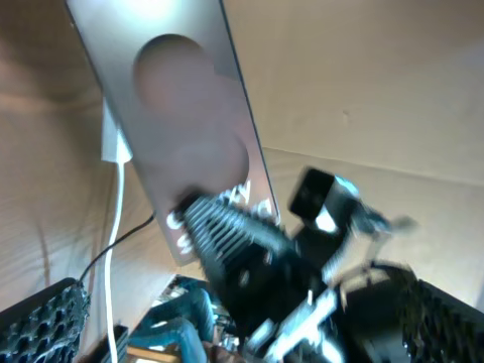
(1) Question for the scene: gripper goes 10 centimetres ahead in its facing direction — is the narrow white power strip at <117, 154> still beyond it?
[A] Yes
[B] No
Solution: A
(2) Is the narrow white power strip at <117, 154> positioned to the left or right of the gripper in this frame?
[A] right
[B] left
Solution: B
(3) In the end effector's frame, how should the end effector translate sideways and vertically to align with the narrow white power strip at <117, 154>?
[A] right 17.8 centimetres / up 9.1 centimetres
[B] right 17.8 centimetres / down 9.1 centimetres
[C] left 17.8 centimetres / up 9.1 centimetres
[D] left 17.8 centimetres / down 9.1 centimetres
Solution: D
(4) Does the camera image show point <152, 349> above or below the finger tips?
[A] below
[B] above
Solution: A
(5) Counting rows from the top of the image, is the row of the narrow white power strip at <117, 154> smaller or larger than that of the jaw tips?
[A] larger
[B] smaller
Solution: B
